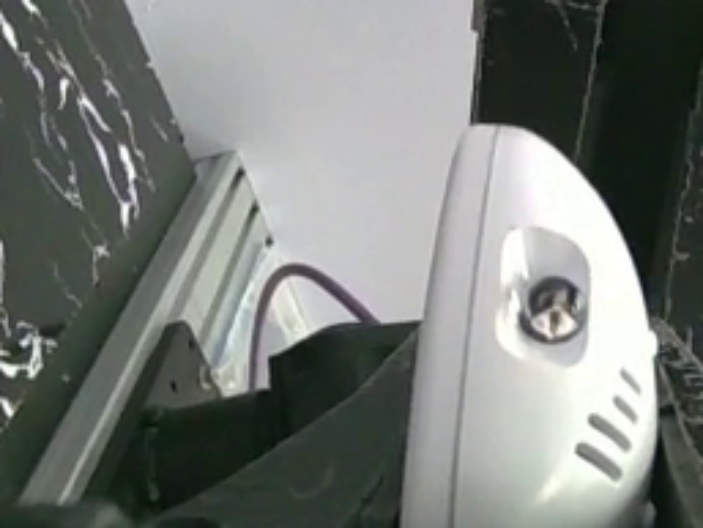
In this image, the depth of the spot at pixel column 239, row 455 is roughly 50.9 cm.
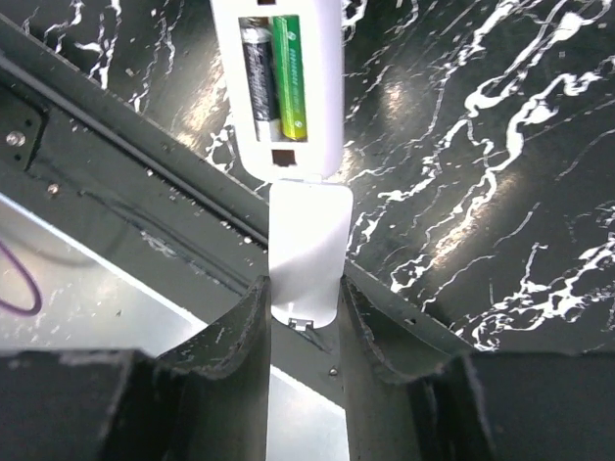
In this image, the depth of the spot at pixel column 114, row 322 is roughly 45.1 cm.
